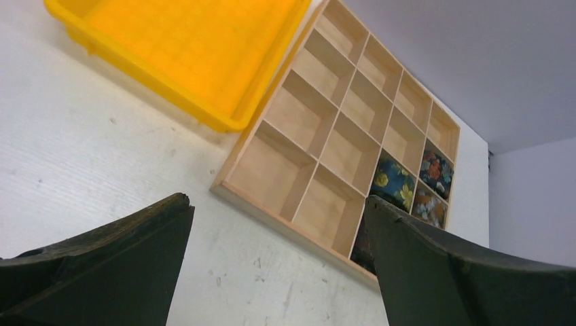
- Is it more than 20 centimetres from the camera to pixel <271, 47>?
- Yes.
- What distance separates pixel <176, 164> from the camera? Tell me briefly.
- I'd estimate 38.4 centimetres.
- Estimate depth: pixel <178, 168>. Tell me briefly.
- Around 38.5 centimetres.
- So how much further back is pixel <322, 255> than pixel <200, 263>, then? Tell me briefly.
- Roughly 8.3 centimetres.
